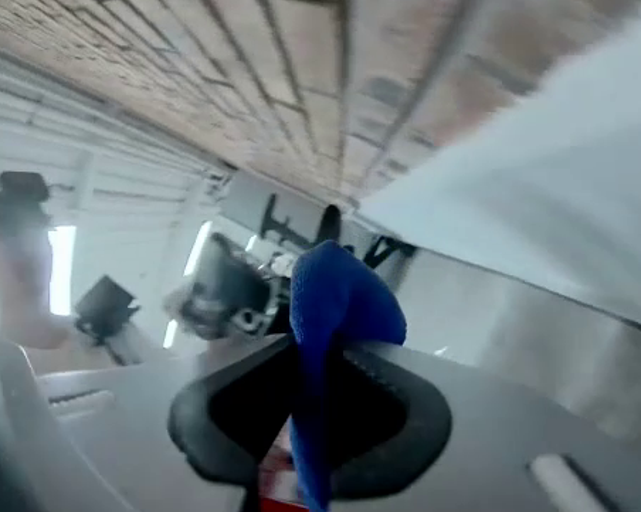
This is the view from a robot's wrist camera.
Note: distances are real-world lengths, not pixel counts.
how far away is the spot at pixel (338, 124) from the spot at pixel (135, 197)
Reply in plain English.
~122.2 in
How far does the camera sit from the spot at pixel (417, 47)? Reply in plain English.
It's about 3.4 in away.
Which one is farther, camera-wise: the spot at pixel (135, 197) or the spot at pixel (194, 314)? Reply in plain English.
The farther one is the spot at pixel (135, 197).
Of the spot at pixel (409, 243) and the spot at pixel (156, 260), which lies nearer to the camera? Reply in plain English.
The spot at pixel (409, 243) is nearer the lens.
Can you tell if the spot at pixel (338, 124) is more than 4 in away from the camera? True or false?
True.
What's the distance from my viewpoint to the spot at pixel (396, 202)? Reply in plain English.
I'd estimate 19.6 in.
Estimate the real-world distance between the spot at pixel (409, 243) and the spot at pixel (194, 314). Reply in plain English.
approx 39.8 in
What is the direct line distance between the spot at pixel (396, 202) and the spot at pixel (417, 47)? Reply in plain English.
approx 17.0 in
